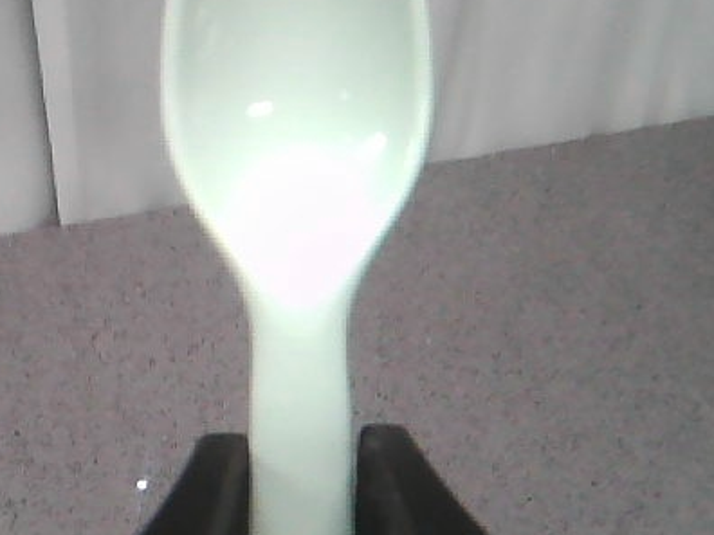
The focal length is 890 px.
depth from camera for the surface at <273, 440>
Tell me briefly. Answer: Close to 10.8 cm.
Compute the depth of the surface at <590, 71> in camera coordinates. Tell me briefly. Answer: About 82.7 cm from the camera.
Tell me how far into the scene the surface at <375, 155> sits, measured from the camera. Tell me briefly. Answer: Estimated at 14.4 cm.
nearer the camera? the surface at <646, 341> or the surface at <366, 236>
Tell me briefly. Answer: Going with the surface at <366, 236>.
